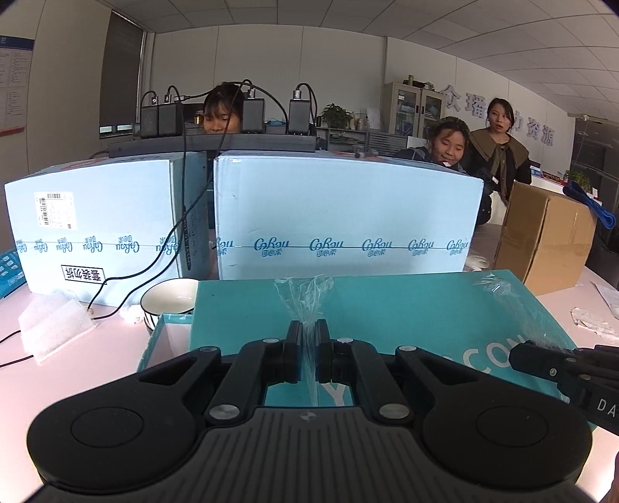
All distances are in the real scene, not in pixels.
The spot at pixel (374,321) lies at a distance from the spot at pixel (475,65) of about 511.9 cm.
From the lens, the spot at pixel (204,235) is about 55.5 cm away.
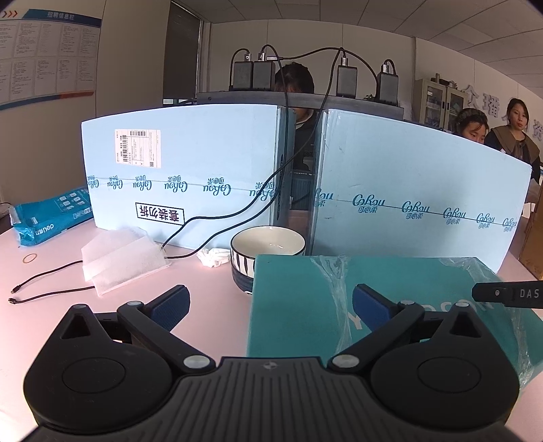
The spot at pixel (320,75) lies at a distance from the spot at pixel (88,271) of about 396.7 cm.
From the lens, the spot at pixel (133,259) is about 40.2 cm away.
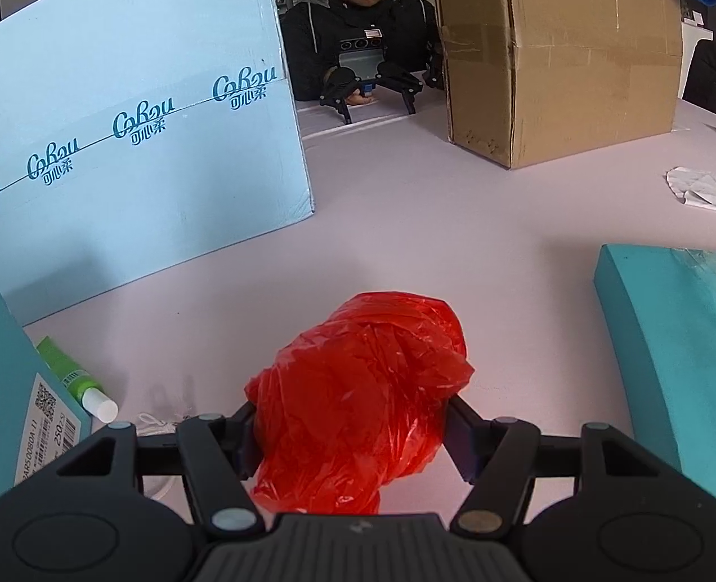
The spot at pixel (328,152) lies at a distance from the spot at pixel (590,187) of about 33.1 cm.
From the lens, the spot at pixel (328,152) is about 53.8 cm away.
